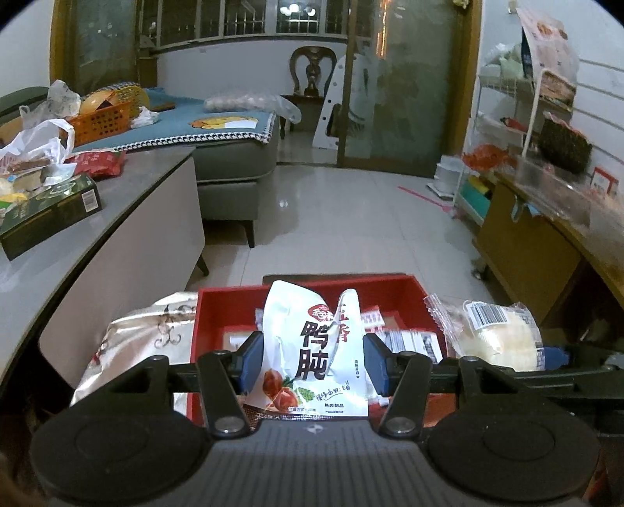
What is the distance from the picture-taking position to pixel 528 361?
0.145 m

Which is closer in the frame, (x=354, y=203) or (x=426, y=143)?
(x=354, y=203)

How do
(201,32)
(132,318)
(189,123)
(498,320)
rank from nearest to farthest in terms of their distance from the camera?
(498,320)
(132,318)
(189,123)
(201,32)

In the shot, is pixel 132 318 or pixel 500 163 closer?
pixel 132 318

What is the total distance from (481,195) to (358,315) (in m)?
1.162

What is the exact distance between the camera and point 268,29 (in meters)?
2.148

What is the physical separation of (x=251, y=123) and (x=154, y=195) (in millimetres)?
443

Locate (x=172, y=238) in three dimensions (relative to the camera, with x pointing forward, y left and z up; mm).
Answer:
(578, 308, 70)

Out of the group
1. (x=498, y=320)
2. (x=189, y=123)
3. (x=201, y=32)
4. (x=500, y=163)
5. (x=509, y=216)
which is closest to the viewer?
(x=498, y=320)

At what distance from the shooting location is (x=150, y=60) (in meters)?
2.057

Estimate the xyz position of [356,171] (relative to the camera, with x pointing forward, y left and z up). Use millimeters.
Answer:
(1751, -267, 626)

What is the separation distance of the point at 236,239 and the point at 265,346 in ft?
3.089

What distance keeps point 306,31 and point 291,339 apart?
3.151 m

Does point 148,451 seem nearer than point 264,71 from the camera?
Yes

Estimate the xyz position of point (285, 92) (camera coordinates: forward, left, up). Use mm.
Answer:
(2509, 292, 1786)

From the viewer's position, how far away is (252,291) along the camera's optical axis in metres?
0.344

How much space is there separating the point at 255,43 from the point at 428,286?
111.46 inches

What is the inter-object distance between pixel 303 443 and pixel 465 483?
0.035 metres

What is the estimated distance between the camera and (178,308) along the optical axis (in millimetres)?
368

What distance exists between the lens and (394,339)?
289mm

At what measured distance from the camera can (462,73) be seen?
1.305 m

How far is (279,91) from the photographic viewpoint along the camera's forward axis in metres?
2.507

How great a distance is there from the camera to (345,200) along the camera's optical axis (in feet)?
4.538
